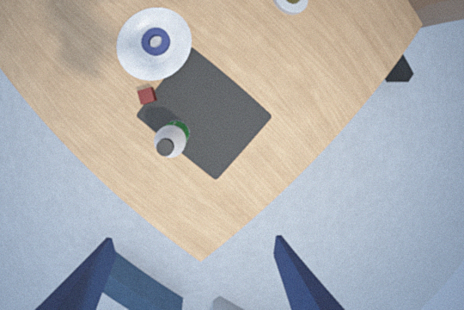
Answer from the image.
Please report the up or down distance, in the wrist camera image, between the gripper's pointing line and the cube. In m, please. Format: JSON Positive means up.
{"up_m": 0.090}

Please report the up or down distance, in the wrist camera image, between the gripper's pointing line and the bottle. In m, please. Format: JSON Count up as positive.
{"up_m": 0.013}

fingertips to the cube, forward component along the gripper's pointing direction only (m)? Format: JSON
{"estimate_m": 0.412}

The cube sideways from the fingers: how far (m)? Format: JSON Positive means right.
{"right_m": -0.123}

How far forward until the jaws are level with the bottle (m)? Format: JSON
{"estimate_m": 0.294}

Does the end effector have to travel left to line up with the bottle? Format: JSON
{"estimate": true}

